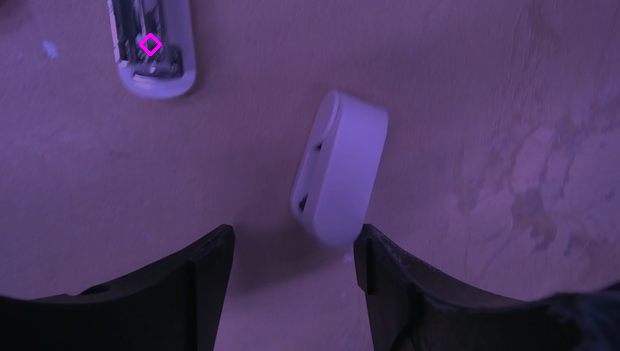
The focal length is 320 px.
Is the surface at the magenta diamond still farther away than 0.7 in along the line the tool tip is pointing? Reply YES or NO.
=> YES
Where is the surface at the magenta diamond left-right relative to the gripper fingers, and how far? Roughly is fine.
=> Left: 2 in
